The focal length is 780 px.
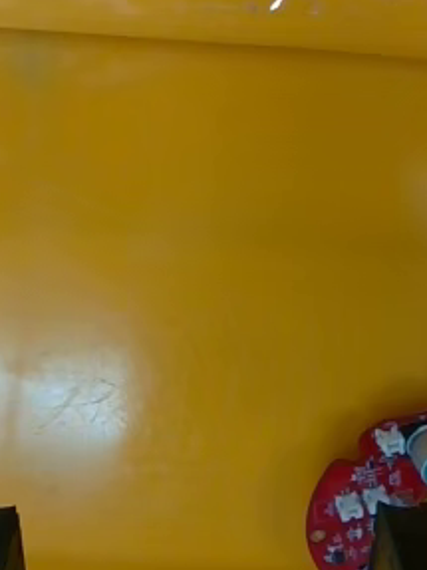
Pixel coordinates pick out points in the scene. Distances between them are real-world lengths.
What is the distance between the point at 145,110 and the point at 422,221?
101 mm

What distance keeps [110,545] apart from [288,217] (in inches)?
6.30

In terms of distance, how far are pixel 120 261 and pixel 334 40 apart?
0.410 ft

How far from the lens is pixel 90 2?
0.168 m

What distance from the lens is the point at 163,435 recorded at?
30.9 centimetres

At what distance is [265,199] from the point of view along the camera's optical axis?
0.262 m

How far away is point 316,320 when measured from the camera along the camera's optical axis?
28.5 centimetres

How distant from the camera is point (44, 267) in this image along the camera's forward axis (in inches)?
10.75

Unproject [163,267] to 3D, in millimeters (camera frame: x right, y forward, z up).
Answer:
(-17, 274, 7)

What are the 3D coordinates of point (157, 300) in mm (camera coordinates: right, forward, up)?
(-20, 280, -5)

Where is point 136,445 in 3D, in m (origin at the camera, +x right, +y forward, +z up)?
(-0.030, 0.311, -0.060)

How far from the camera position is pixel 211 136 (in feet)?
0.822

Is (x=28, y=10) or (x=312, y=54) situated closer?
(x=28, y=10)

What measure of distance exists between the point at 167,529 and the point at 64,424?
64 millimetres

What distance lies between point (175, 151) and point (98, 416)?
0.360ft

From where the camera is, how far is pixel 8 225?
26.5 cm

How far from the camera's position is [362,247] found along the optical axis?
272 mm

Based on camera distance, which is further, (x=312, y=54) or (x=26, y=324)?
(x=26, y=324)

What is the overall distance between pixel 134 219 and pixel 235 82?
0.191ft

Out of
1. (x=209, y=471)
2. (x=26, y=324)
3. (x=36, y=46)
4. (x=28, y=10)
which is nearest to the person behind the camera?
(x=28, y=10)

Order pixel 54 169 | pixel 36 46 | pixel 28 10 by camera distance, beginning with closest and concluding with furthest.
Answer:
pixel 28 10, pixel 36 46, pixel 54 169

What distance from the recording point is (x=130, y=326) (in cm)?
28.5

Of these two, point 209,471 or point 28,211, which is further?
point 209,471
